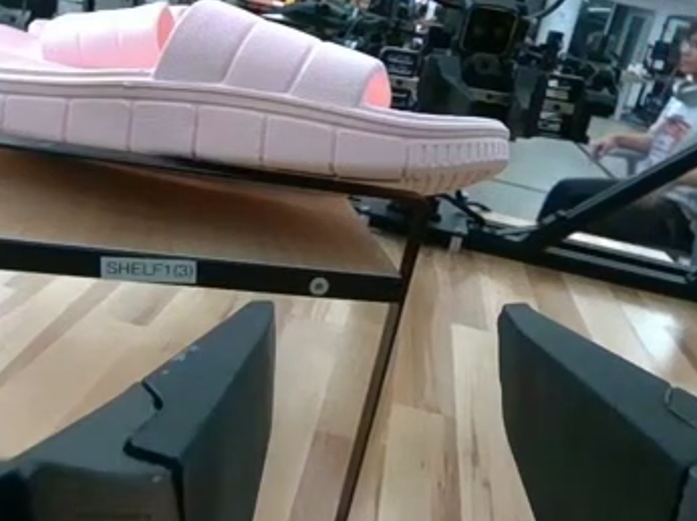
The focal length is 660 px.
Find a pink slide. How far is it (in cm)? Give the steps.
Location: (196, 83)
Edges: (195, 158), (216, 3)
Size in pixels = sqrt((216 - 195)**2 + (158 - 3)**2) = 156 px
Physical size ~ 5.7 cm
Depth = focal length * physical size / size in pixels = 660 * 5.7 / 156 = 24.1 cm
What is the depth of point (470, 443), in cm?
41.6
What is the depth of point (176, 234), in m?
0.25
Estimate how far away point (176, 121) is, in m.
0.22
